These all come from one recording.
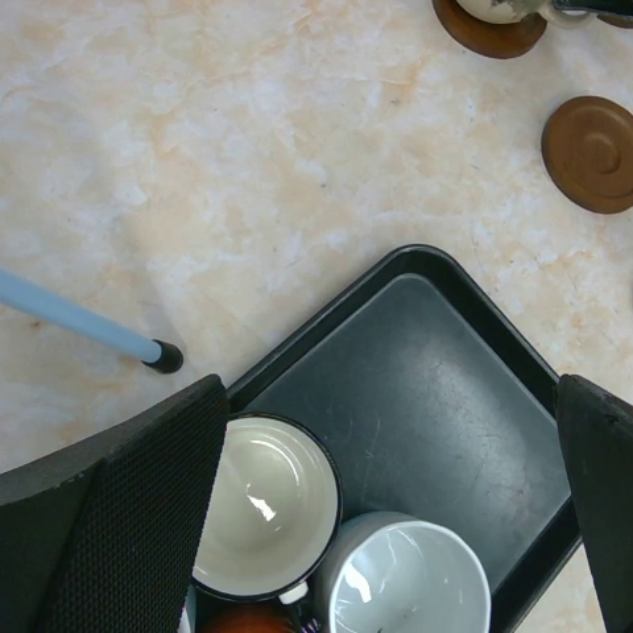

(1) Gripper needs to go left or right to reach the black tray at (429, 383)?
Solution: Right
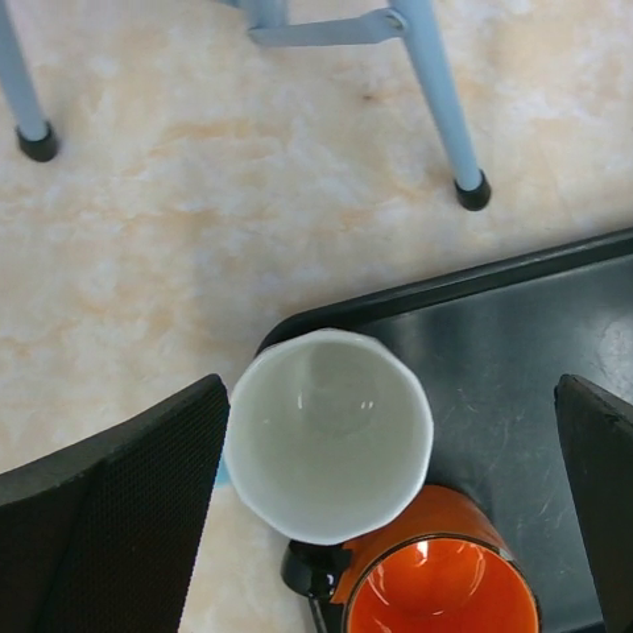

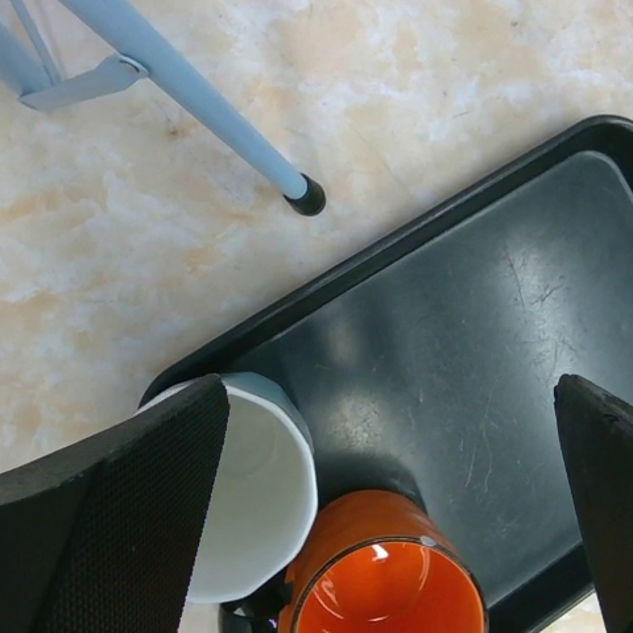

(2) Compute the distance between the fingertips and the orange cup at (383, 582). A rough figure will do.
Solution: About 22 centimeters
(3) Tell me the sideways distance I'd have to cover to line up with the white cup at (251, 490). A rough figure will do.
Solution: Left: 7 centimeters
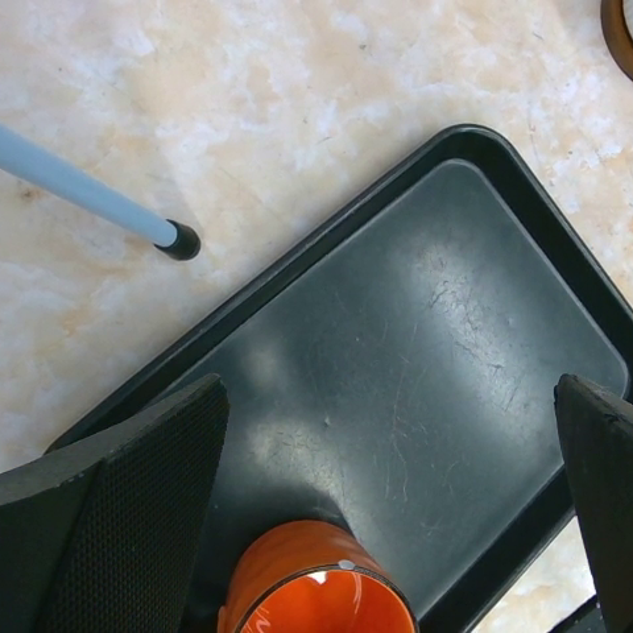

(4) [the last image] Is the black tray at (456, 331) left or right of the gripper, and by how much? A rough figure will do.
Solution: Right: 4 centimeters
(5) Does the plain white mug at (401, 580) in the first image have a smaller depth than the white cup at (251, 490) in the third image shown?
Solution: Nope
